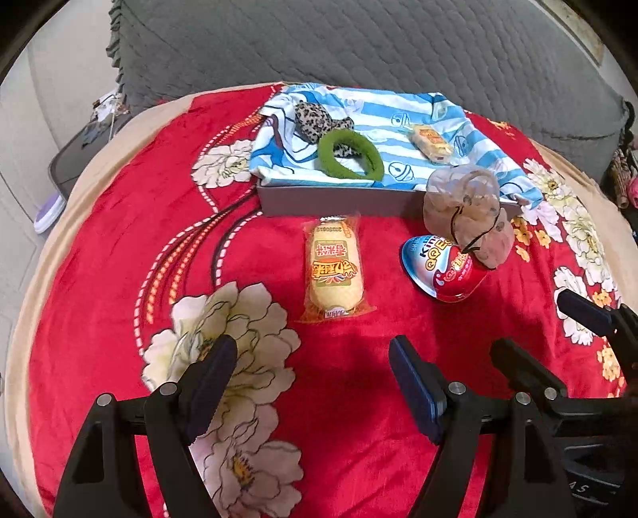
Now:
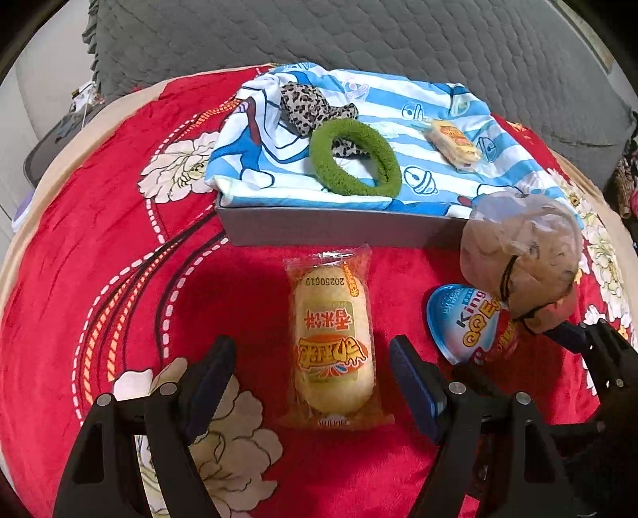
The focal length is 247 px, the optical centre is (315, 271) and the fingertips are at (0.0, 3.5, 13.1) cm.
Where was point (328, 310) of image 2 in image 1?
[331, 245]
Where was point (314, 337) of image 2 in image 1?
[322, 259]
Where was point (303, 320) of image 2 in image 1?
[315, 251]
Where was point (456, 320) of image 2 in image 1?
[419, 253]
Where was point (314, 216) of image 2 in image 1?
[321, 191]
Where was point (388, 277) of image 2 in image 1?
[374, 233]
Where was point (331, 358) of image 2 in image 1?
[333, 271]
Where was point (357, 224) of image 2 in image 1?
[351, 197]
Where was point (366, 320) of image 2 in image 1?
[356, 251]
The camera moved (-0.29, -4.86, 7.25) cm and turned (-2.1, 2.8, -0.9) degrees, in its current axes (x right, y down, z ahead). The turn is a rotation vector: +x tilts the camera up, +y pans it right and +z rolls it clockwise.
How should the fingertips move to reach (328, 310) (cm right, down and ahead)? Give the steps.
Match in image 1: (331, 245)
Lens distortion: small
With the camera's turn undone = (331, 245) rotated by (2.1, -2.8, 0.9) degrees = (319, 236)
Shift in y = 236 - 310 = -74 px
Pixels from centre = 236 - 271 = -35 px
Depth = (focal length * move down - pixels from centre * move ahead) / shift = (247 * (-4.86) - (-35) * 7.25) / (-74) = (-1200.42 - (-253.75)) / (-74) = -946.67 / (-74) = 12.8 cm
Right of the camera = (x - centre x) * depth / focal length = (328 - 315) * 12.8 / 247 = 0.7 cm
Down from the camera = (y - centre y) * depth / focal length = (310 - 271) * 12.8 / 247 = 2.0 cm
Offset = (right, down, depth) - fingertips = (0.7, 2.0, 12.8) - (0.0, 3.5, 13.1) = (0.7, -1.5, -0.3) cm
Would closing now pinch that exact spot? maybe
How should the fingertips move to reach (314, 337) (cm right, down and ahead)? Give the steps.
Match in image 1: (322, 259)
Lens distortion: small
With the camera's turn undone = (322, 259) rotated by (2.1, -2.8, 0.9) degrees = (310, 250)
Shift in y = 250 - 337 = -87 px
Pixels from centre = 250 - 271 = -21 px
Depth = (focal length * move down - pixels from centre * move ahead) / shift = (247 * (-4.86) - (-21) * 7.25) / (-87) = (-1200.42 - (-152.25)) / (-87) = -1048.17 / (-87) = 12.0 cm
Right of the camera = (x - centre x) * depth / focal length = (314 - 315) * 12.0 / 247 = 0.0 cm
Down from the camera = (y - centre y) * depth / focal length = (337 - 271) * 12.0 / 247 = 3.2 cm
Offset = (right, down, depth) - fingertips = (0.0, 3.2, 12.0) - (0.0, 3.5, 13.1) = (0.0, -0.3, -1.1) cm
Would closing now pinch that exact spot? yes
